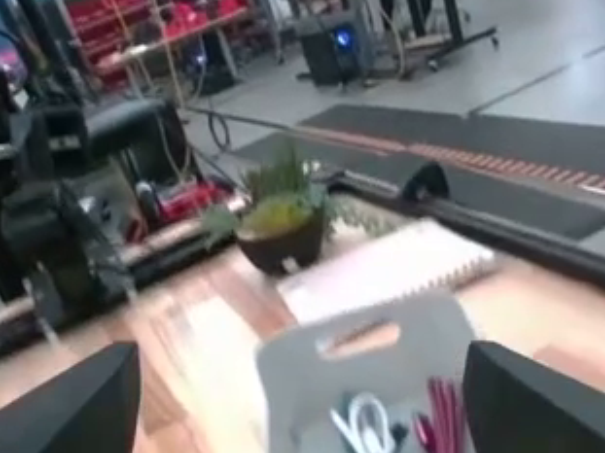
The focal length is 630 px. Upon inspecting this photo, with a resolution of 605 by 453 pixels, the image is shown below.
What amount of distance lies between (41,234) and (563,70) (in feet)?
12.401

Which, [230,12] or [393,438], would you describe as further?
[230,12]

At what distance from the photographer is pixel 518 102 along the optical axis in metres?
3.654

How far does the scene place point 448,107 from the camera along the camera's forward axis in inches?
155.97

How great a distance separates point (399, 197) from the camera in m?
0.742

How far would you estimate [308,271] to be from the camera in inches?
26.84

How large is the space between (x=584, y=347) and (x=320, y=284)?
252 millimetres

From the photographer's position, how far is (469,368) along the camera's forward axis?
4.14 inches

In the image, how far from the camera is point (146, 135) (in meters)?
1.226

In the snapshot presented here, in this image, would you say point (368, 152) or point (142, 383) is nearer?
point (142, 383)

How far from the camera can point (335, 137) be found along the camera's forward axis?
4.211 m

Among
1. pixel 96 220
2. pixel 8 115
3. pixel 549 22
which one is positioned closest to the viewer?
pixel 8 115

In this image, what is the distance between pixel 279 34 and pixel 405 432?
533.1 centimetres

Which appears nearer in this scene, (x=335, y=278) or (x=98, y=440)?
(x=98, y=440)

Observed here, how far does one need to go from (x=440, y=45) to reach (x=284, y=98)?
1354mm

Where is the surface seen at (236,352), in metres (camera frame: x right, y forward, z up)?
(-0.063, 0.586, -0.119)

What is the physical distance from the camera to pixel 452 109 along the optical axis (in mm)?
3901

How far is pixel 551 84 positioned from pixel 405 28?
181.2 centimetres

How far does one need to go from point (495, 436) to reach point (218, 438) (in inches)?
16.33

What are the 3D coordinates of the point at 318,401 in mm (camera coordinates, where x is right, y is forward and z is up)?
(10, 447, -125)

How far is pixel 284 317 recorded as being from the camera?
0.615 m

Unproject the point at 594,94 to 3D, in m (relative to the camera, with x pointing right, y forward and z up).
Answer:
(1.472, 3.376, 0.667)

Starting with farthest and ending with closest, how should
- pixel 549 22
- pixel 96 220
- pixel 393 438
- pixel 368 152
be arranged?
pixel 549 22 → pixel 368 152 → pixel 96 220 → pixel 393 438
